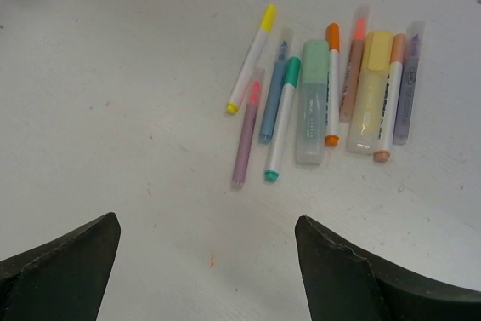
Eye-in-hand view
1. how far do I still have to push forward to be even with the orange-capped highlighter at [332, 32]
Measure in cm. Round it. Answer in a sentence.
Along the gripper's pointing direction, the orange-capped highlighter at [332, 32] lies ahead of the fingertips by 23 cm.
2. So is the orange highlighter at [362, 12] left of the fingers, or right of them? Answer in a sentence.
Horizontally, the orange highlighter at [362, 12] is offset from the gripper to the right.
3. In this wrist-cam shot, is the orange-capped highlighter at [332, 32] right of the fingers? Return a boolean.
True
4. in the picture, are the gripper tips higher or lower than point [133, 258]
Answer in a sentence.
In the picture, the gripper tips appear higher than point [133, 258].
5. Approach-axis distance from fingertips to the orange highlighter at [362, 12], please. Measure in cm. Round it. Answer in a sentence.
The remaining forward travel before the fingers are even with the orange highlighter at [362, 12] is 26 cm.
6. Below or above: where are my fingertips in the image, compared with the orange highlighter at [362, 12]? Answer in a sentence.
The fingertips appear below the orange highlighter at [362, 12] in the image.
